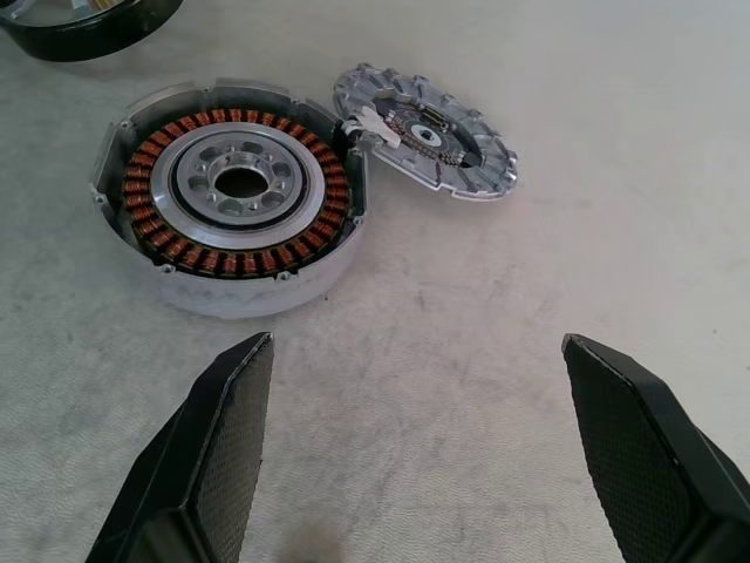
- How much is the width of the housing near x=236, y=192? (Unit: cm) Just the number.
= 8.8
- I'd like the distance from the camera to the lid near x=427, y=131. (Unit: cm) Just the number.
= 21.0
